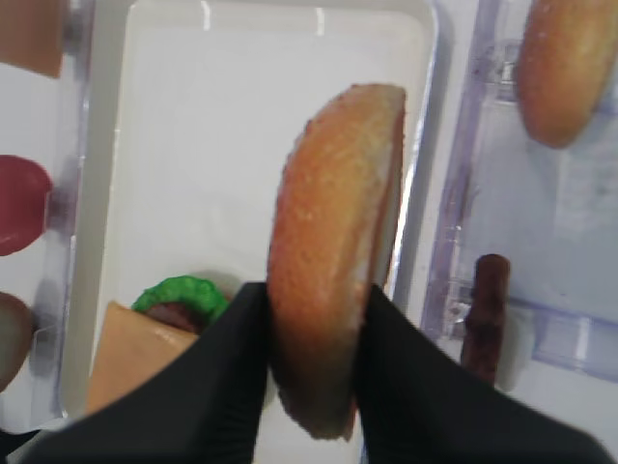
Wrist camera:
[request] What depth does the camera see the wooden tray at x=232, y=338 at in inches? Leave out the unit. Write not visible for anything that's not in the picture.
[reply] not visible
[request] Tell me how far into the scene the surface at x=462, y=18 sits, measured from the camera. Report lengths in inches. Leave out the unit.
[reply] 11.5
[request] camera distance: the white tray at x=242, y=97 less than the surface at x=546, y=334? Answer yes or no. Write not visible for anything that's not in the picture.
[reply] No
